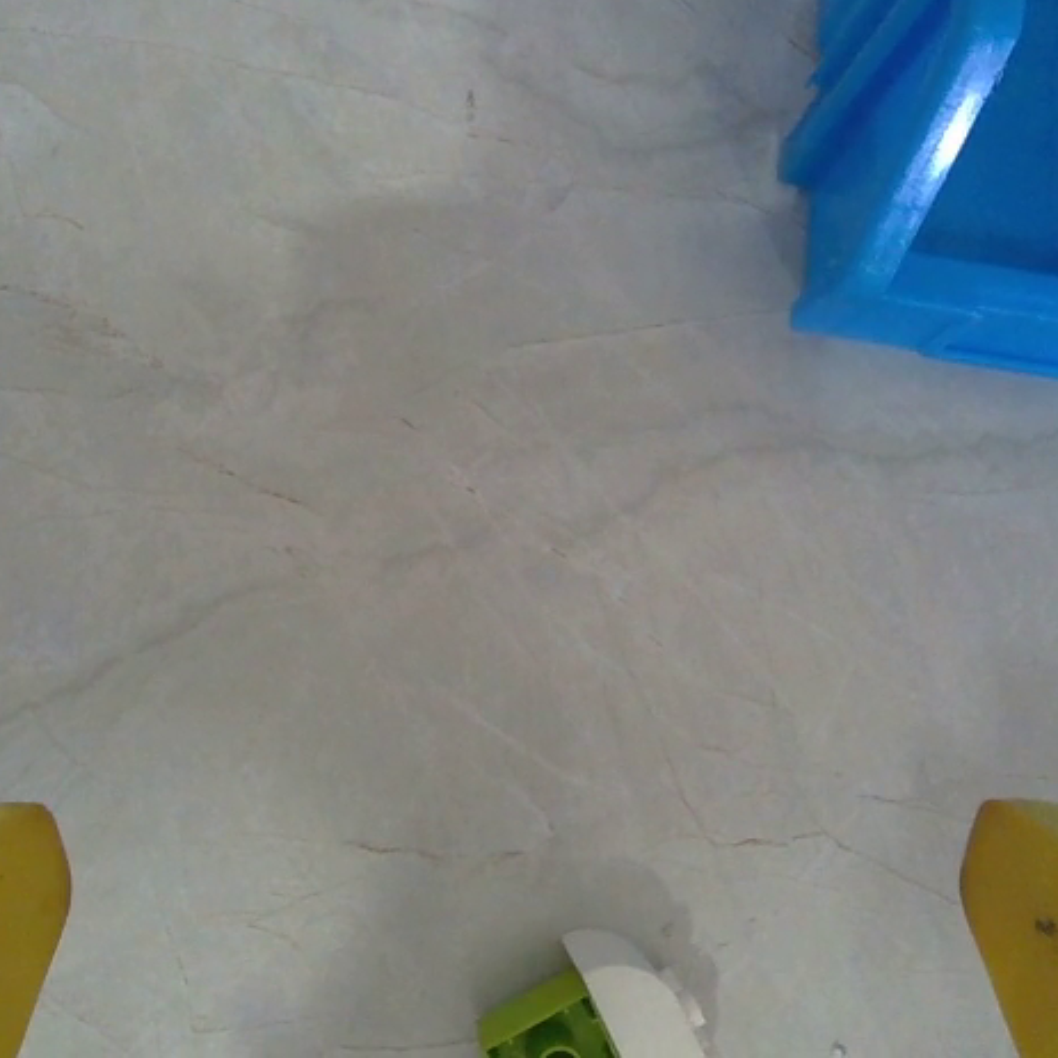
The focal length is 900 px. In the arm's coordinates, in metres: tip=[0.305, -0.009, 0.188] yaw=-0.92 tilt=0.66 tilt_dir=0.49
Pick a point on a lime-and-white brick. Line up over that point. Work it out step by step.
Lime-and-white brick: at (590, 1013)
Spot straight below the gripper: (436, 751)
Gap right in the picture ~ 0.040 m
Gap up in the picture ~ -0.066 m
Picture right, in the arm's axes = (cos(yaw), sin(yaw)) = (cos(-0.92), sin(-0.92)) = (0.606, -0.796)
Picture up, in the arm's axes = (-sin(yaw), cos(yaw)) = (0.796, 0.606)
Move = gap right * picture right + gap up * picture up = 0.040 * (0.606, -0.796) + (-0.066) * (0.796, 0.606) = (-0.028, -0.072) m
Goal = tip + move = (0.305, -0.009) + (-0.028, -0.072) = (0.277, -0.081) m
Distance to move = sqrt((-0.028)**2 + (-0.072)**2) = 0.077 m
Already lined up (within 0.02 m)? 0.077 >= 0.02, so no
